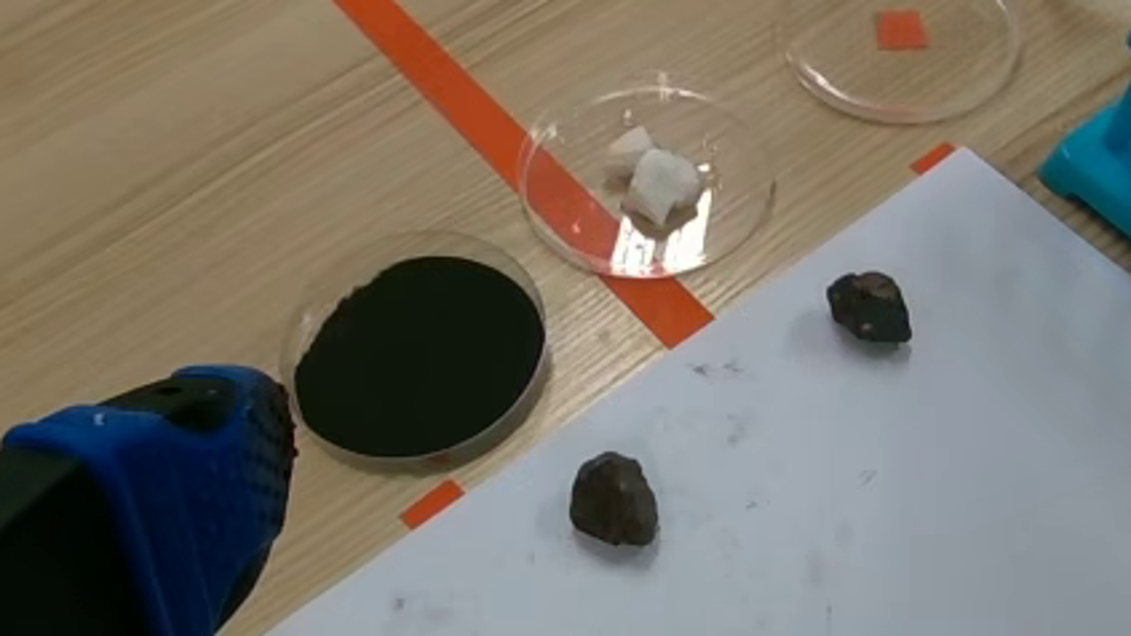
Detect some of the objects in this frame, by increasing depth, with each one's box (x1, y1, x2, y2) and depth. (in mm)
dark brown rock: [570, 452, 658, 548], 308 mm
dark brown rock: [826, 273, 912, 345], 336 mm
clear petri dish: [281, 232, 551, 470], 354 mm
white stone chunk: [623, 150, 703, 227], 372 mm
clear petri dish: [516, 75, 775, 278], 387 mm

